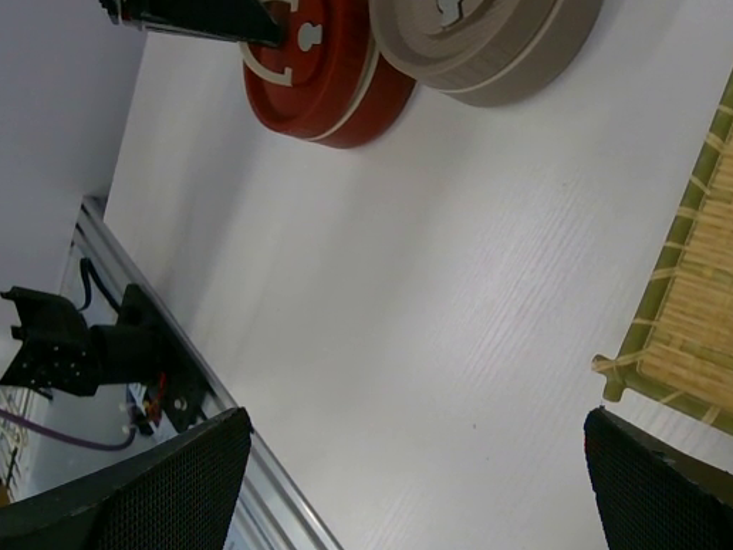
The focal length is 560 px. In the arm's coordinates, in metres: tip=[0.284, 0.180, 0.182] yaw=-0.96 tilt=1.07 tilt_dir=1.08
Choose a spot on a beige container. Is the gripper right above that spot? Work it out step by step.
Beige container: pixel (489, 51)
Going straight down, the gripper lands at: (606, 392)
Error right in the image ~ -0.045 m
Error up in the image ~ 0.163 m
Image right, in the arm's axes = (cos(yaw), sin(yaw)) = (cos(-0.96), sin(-0.96)) = (0.574, -0.819)
Image up, in the arm's axes = (-sin(yaw), cos(yaw)) = (0.819, 0.574)
Move = error right * image right + error up * image up = -0.045 * (0.574, -0.819) + 0.163 * (0.819, 0.574) = (0.108, 0.130) m
Goal = tip + move = (0.284, 0.180) + (0.108, 0.130) = (0.392, 0.310) m
Distance to move = sqrt(0.108**2 + 0.130**2) = 0.169 m
Lined up (within 0.02 m)? 0.169 >= 0.02, so no
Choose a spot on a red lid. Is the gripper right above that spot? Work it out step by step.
Red lid: pixel (324, 49)
Going straight down, the gripper lands at: (606, 392)
Error right in the image ~ -0.160 m
Error up in the image ~ 0.202 m
Image right, in the arm's axes = (cos(yaw), sin(yaw)) = (cos(-0.96), sin(-0.96)) = (0.574, -0.819)
Image up, in the arm's axes = (-sin(yaw), cos(yaw)) = (0.819, 0.574)
Move = error right * image right + error up * image up = -0.160 * (0.574, -0.819) + 0.202 * (0.819, 0.574) = (0.074, 0.247) m
Goal = tip + move = (0.284, 0.180) + (0.074, 0.247) = (0.358, 0.427) m
Distance to move = sqrt(0.074**2 + 0.247**2) = 0.258 m
Lined up (within 0.02 m)? 0.258 >= 0.02, so no
